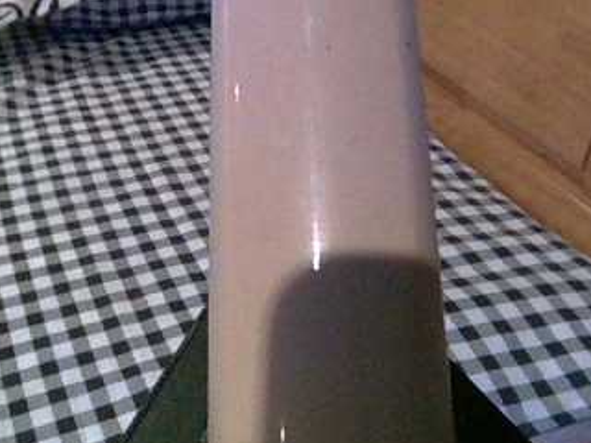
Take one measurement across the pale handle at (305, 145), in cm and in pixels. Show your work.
True size ~ 2.3 cm
Endpoints: (212, 149), (428, 141)
Size in pixels = sqrt((428 - 212)**2 + (149 - 141)**2) = 216 px
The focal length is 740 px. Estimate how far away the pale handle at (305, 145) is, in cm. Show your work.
Distance = focal length * true size / size in pixels = 740 * 2.3 / 216 = 7.9 cm
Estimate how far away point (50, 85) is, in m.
0.705
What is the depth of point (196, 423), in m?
0.075
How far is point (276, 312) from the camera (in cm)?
7.1
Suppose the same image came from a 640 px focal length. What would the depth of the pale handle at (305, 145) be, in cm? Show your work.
Distance = focal length * true size / size in pixels = 640 * 2.3 / 216 = 6.8 cm
